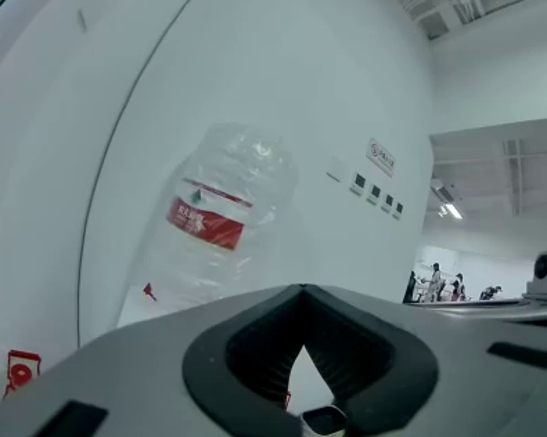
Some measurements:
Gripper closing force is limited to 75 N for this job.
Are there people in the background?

Yes, on the right

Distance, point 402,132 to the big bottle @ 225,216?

46.8 inches

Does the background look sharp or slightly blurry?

Slightly blurry

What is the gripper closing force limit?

75 N

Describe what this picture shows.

A clear plastic bottle with a red and white label is seen in front of a white wall, with a dark gripper at the bottom and people in the far background on the right.

